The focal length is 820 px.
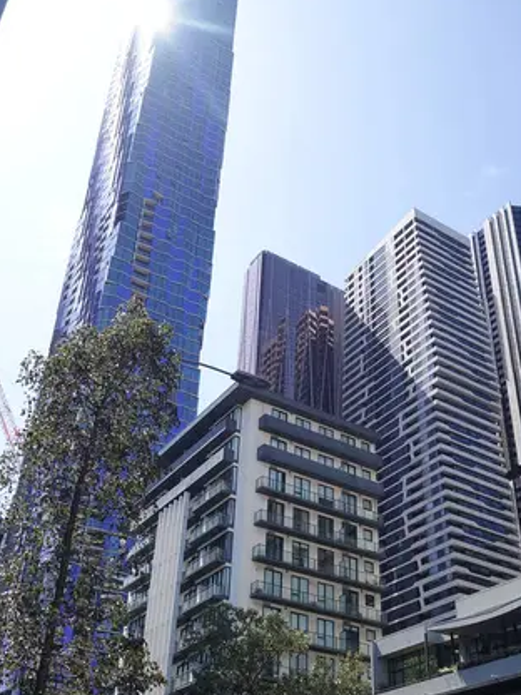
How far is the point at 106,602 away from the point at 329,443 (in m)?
43.4

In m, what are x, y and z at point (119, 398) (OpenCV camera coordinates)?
(-4.14, 1.49, 24.53)

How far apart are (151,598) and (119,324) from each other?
45.4 metres

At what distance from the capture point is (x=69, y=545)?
22.7 meters

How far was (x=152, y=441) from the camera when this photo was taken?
81.4 ft

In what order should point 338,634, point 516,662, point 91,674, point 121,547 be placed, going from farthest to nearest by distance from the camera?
point 338,634 > point 516,662 > point 121,547 > point 91,674

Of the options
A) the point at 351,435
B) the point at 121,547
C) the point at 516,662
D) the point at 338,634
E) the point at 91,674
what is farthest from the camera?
the point at 351,435

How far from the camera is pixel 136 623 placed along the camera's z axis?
220 feet

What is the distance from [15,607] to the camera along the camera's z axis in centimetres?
2168

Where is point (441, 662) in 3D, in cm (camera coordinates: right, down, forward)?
(894, 1552, 4049)

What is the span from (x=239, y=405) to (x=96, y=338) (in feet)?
132

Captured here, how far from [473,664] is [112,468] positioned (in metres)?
22.9

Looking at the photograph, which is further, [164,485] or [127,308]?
[164,485]

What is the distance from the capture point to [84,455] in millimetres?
23761

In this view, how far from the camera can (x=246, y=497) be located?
2348 inches

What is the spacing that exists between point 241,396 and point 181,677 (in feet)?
67.6

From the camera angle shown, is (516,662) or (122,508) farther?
(516,662)

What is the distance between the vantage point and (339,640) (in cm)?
5726

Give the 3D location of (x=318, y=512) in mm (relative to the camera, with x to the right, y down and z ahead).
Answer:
(4381, 12445, 62436)

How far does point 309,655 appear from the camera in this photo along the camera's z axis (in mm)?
55696

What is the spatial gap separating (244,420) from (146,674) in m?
40.5

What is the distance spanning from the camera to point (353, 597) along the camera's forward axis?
197ft
